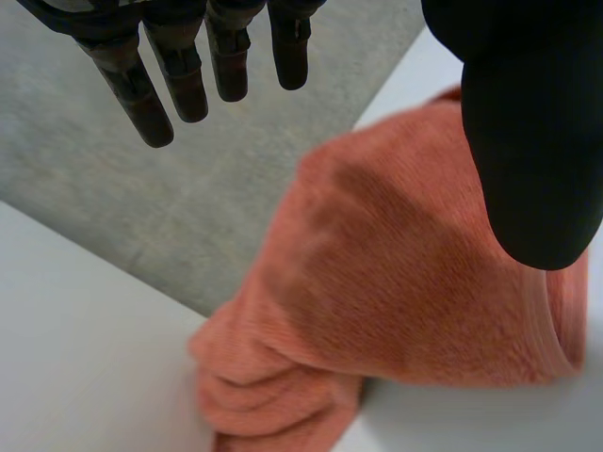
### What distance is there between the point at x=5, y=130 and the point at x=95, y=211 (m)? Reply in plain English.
Looks like 0.127 m.

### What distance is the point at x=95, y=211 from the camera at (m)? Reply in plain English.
0.453 m, roughly.

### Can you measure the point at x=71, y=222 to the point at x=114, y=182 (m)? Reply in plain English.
Roughly 0.071 m.

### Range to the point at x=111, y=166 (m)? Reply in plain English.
Roughly 0.450 m from the viewpoint.

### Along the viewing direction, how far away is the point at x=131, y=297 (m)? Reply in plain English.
0.413 m or so.

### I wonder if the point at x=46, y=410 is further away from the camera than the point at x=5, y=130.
No.

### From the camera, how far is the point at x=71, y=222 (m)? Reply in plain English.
I'd estimate 0.447 m.

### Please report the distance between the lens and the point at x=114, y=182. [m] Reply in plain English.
That's 0.453 m.

